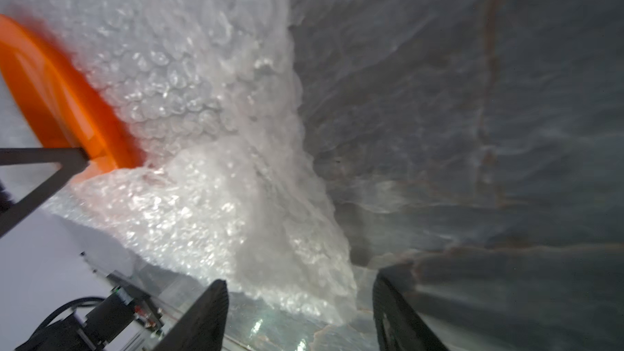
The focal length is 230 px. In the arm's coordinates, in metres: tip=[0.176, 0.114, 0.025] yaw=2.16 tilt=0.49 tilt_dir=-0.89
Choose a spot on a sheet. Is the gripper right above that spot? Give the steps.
Sheet: at (253, 210)
Going straight down, the gripper lands at: (312, 267)
Error right in the picture ≈ -0.029 m
Error up in the picture ≈ 0.021 m
Picture right, in the arm's axes = (cos(yaw), sin(yaw)) = (cos(2.16), sin(2.16)) = (-0.556, 0.831)
Picture up, in the arm's axes = (-sin(yaw), cos(yaw)) = (-0.831, -0.556)
Move = error right * picture right + error up * picture up = -0.029 * (-0.556, 0.831) + 0.021 * (-0.831, -0.556) = (-0.001, -0.036) m
Goal = tip + move = (0.176, 0.114) + (-0.001, -0.036) = (0.175, 0.078) m
Distance to move = sqrt((-0.001)^2 + (-0.036)^2) = 0.036 m
Lined up (within 0.02 m)? 0.036 >= 0.02, so no
